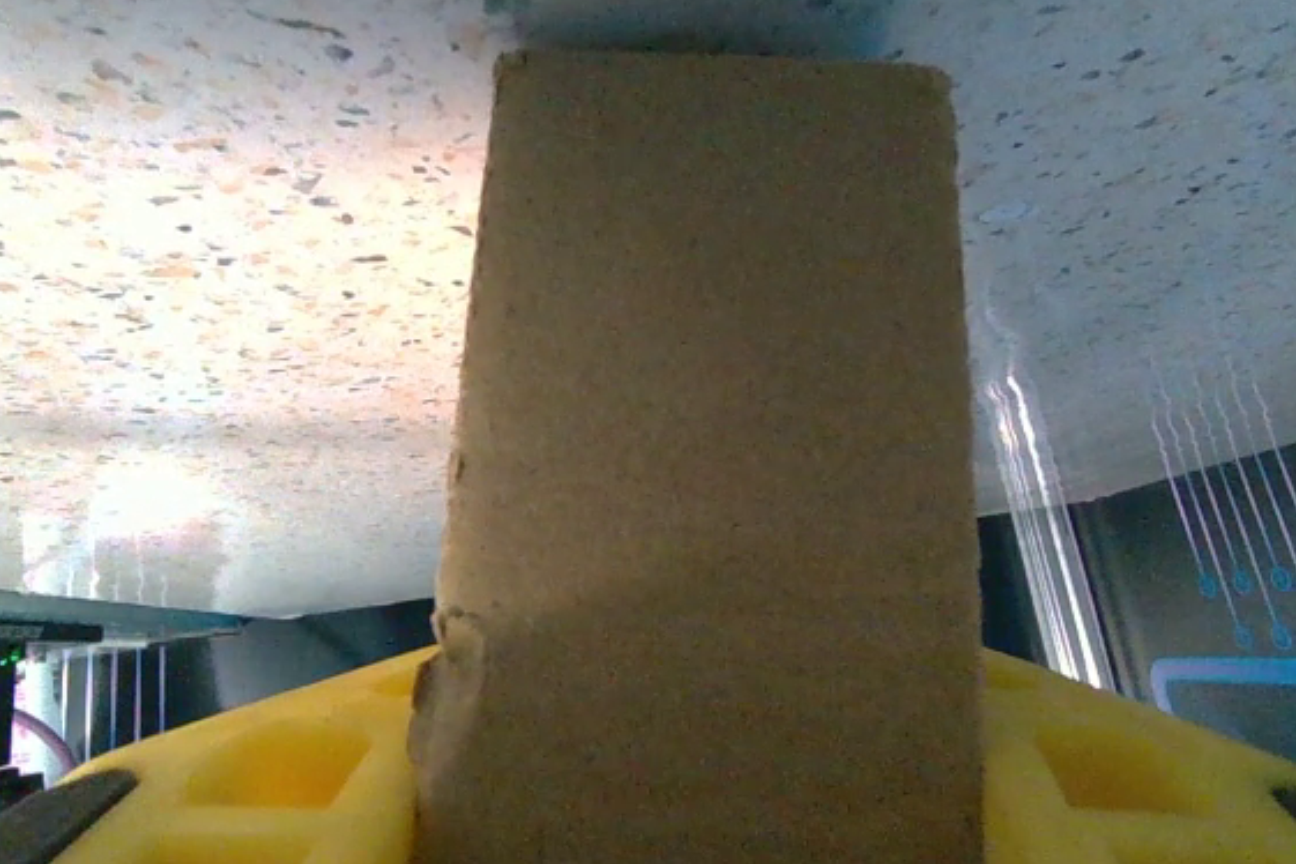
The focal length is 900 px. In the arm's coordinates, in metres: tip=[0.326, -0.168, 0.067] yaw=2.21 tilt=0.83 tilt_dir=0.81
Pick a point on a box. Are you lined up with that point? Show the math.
Box: pixel (717, 490)
Going straight down, the gripper lands at: (606, 175)
Gap right in the image ≈ 0.005 m
Gap up in the image ≈ 0.030 m (measured parallel to the ground, though from here the point appears below the landing spot)
Image right, in the arm's axes = (cos(yaw), sin(yaw)) = (cos(2.21), sin(2.21)) = (-0.597, 0.803)
Image up, in the arm's axes = (-sin(yaw), cos(yaw)) = (-0.803, -0.597)
Move = gap right · image right + gap up · image up = 0.005 · (-0.597, 0.803) + 0.030 · (-0.803, -0.597) = (-0.027, -0.014) m
Target = tip + move = (0.326, -0.168) + (-0.027, -0.014) = (0.299, -0.182) m
Length of the move = √((-0.027)² + (-0.014)²) = 0.030 m
Lined up (within 0.02 m)? 0.030 ≥ 0.02, so no
